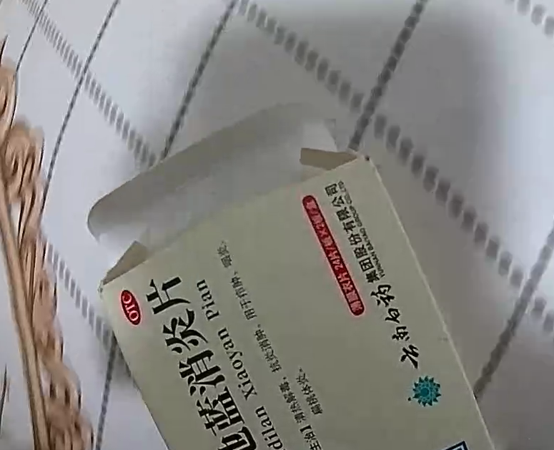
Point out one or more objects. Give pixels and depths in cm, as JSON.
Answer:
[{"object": "cream medicine box", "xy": [317, 385], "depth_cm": 7.4}, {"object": "white gridded cloth", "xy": [502, 71], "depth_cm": 9.1}]

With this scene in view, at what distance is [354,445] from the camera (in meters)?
0.072

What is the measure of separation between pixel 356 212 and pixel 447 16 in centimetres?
6.1

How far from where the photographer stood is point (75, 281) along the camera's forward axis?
13.7cm

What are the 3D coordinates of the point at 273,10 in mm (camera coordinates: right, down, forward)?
(-3, -60, 113)

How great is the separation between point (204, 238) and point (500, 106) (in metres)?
0.071

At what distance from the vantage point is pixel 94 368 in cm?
13.5

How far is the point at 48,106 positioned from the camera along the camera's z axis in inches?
5.75

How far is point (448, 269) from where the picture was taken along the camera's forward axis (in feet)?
0.308

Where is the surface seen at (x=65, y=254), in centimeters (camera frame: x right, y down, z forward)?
(-7.3, 0.6, 13.9)

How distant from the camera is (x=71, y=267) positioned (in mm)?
138

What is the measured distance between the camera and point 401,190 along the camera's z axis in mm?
99

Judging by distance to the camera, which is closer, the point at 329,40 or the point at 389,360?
the point at 389,360

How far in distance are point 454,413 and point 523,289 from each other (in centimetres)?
3.6

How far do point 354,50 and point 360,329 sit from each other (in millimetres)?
70

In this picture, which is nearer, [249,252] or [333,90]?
[249,252]

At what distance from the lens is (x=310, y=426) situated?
0.073 m

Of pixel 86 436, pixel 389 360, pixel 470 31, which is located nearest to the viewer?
pixel 389 360
